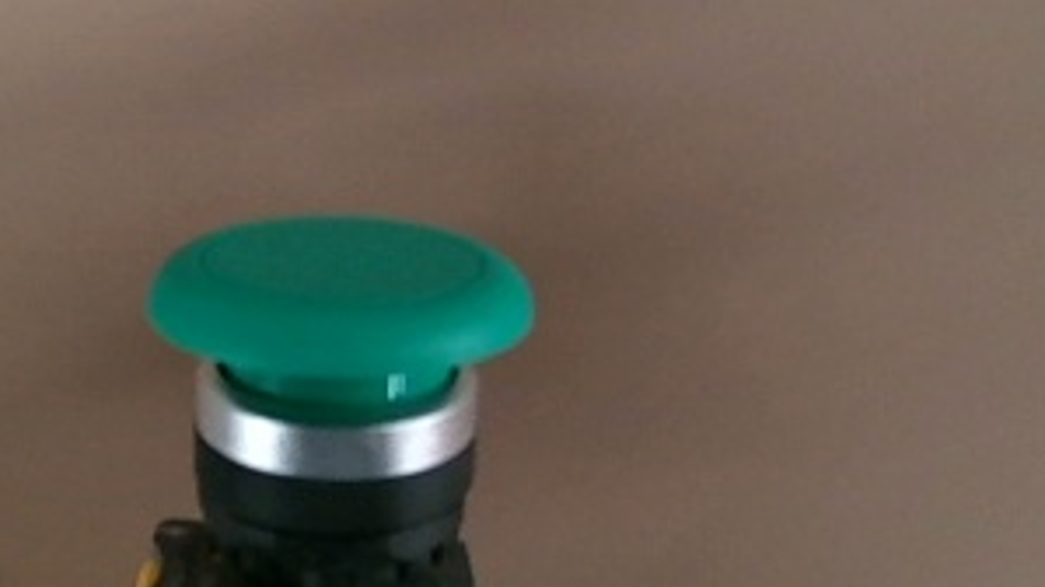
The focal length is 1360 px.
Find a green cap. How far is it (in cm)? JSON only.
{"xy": [340, 319], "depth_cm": 13.7}
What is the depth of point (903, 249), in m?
0.372
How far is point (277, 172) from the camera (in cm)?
37.8
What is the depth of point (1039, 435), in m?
0.385
